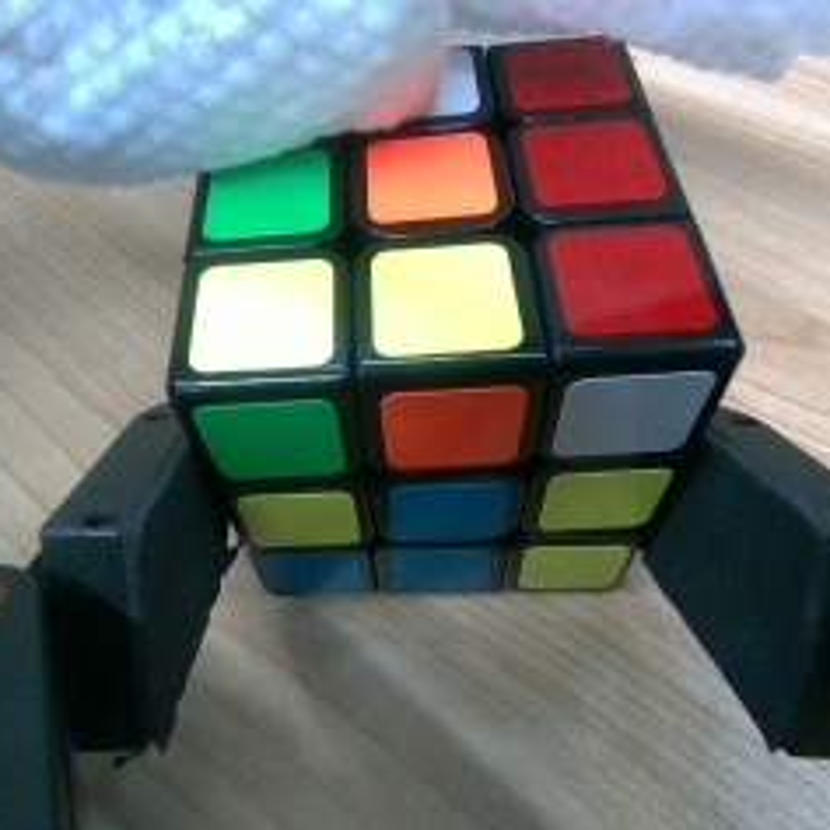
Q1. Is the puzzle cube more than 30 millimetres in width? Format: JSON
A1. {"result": true}

